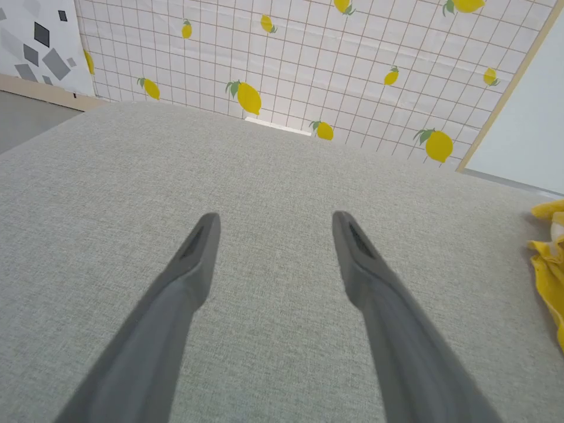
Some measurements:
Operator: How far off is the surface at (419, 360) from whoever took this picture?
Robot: Looks like 5.8 cm.
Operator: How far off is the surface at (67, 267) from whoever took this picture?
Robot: Looks like 17.7 cm.
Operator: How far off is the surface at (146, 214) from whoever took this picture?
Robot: Looks like 22.0 cm.
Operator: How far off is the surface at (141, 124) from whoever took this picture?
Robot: Looks like 34.0 cm.
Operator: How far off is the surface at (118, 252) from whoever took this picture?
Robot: Looks like 19.0 cm.
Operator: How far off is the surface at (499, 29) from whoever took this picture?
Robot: Looks like 65.8 cm.
